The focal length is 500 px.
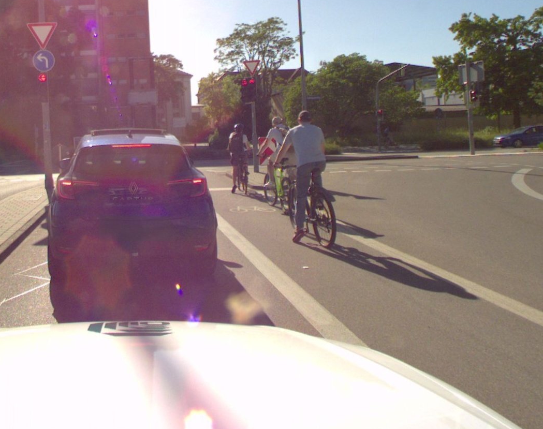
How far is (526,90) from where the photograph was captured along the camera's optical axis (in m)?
48.7

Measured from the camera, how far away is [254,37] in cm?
6480

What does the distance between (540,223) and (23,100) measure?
48.1m

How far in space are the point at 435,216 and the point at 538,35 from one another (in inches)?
1959

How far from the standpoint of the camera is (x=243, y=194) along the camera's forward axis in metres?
12.7

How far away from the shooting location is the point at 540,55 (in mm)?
51446

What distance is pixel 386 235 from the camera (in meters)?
8.19

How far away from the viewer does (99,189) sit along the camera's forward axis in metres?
4.72

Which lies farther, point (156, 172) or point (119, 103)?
point (119, 103)

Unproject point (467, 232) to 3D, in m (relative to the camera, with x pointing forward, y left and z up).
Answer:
(8.59, -2.66, -0.18)

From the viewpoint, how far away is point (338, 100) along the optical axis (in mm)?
44144

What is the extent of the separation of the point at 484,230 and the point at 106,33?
7468 centimetres

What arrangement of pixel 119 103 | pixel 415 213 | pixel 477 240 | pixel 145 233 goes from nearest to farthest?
pixel 145 233 → pixel 477 240 → pixel 415 213 → pixel 119 103

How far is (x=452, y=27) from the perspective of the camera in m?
52.7

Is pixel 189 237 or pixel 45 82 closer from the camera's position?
pixel 189 237

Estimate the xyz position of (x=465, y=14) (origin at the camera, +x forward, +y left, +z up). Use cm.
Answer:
(5069, -1691, 1827)

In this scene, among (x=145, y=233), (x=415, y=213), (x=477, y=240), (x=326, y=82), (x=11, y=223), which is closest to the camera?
(x=145, y=233)

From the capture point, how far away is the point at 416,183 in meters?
15.0

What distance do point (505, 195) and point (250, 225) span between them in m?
6.77

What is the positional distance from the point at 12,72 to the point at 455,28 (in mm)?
44890

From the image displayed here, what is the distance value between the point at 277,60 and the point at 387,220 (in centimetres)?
6623

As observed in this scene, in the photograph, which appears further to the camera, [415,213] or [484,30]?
[484,30]

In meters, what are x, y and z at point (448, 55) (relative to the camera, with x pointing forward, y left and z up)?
(53.02, -15.98, 15.19)
